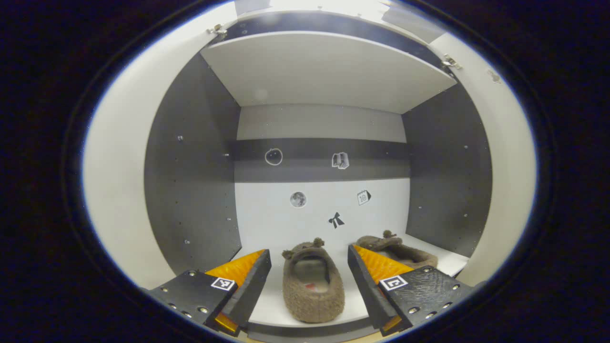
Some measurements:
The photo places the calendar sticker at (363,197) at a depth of 416 millimeters.
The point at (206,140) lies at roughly 235 millimeters from the camera.
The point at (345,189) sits 413 millimeters from the camera.
